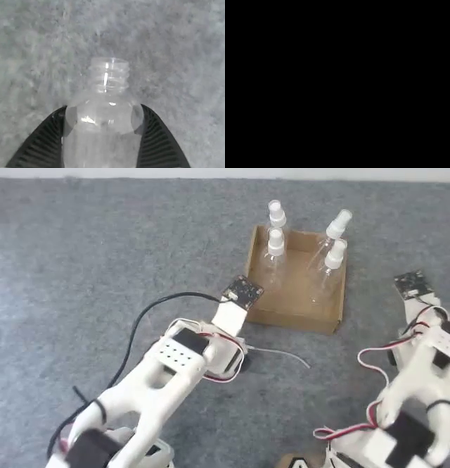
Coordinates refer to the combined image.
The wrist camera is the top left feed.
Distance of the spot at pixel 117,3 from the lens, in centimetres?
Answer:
About 14.2 centimetres from the camera.
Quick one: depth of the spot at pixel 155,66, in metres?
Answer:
Its depth is about 0.161 metres.
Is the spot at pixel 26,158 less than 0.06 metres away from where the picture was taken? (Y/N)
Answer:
N
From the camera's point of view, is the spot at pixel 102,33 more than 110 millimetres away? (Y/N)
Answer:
Y
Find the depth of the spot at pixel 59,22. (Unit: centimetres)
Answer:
It's about 13.8 centimetres away.
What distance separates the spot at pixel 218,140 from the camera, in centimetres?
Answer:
I'd estimate 19.2 centimetres.
